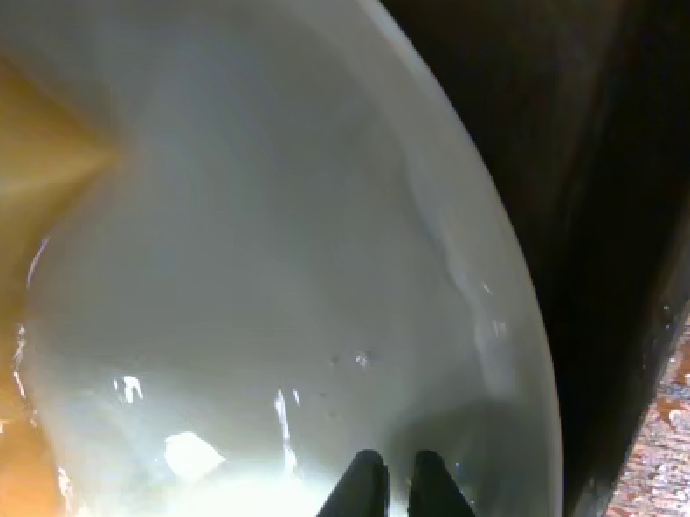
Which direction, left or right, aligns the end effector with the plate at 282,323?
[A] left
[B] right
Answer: A
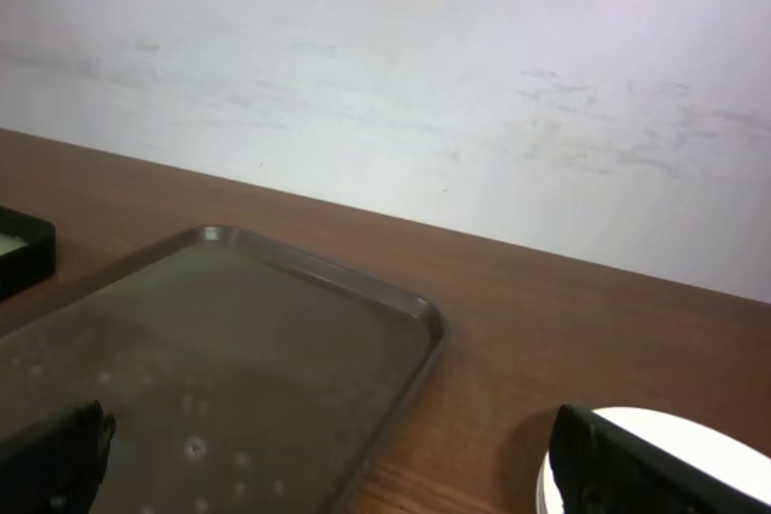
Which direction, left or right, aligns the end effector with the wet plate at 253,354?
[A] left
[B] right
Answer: A
